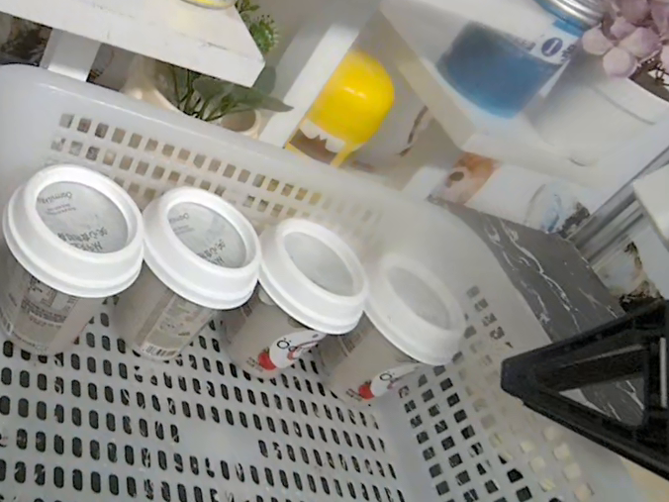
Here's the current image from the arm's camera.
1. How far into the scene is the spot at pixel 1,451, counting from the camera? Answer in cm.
28.4cm
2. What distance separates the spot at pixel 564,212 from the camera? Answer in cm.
91.3cm
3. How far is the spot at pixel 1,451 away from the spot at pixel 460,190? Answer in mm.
614mm
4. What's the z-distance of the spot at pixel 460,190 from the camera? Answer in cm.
80.9cm
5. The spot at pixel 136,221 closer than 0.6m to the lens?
yes
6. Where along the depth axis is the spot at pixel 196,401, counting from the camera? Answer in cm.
37.7cm
